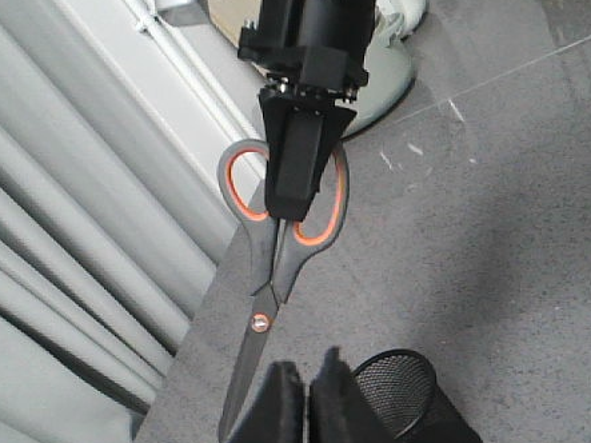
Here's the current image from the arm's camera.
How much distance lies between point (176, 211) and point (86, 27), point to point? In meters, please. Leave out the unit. 0.306
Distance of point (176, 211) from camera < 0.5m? Nope
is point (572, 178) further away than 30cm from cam Yep
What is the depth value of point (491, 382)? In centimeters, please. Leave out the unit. 57.9
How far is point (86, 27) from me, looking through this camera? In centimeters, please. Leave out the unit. 99.1
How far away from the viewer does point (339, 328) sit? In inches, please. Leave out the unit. 29.9
